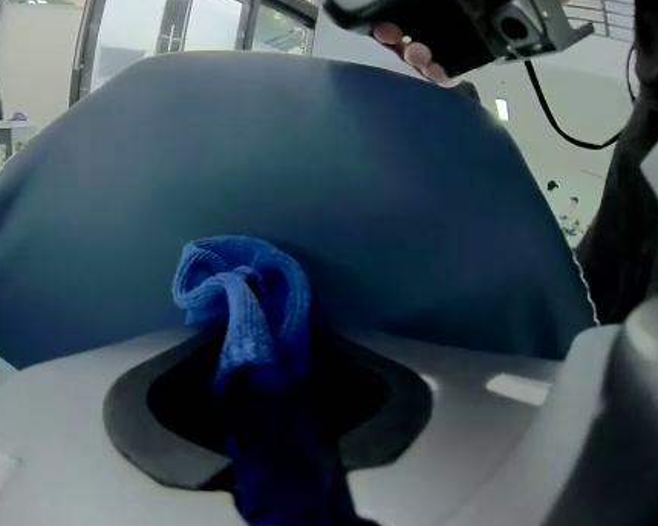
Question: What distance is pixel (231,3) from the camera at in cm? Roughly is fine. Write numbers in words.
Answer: one hundred thirty-three centimetres

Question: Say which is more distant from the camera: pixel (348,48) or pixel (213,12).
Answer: pixel (348,48)

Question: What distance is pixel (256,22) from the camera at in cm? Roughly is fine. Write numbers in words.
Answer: one hundred sixty-two centimetres

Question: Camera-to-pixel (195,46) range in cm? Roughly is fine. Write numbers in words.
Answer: one hundred thirty-seven centimetres

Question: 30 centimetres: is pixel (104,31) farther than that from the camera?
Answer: yes

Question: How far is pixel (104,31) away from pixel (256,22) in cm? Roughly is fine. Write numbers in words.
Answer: one hundred sixty-six centimetres

